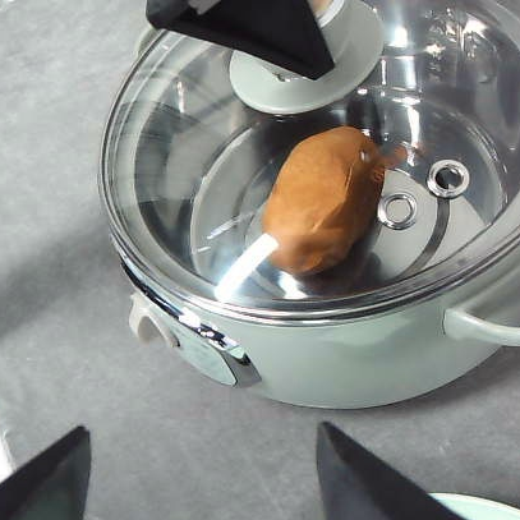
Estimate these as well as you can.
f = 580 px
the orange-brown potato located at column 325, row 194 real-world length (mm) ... 88
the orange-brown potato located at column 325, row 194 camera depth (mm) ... 308
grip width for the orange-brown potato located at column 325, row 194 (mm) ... 59
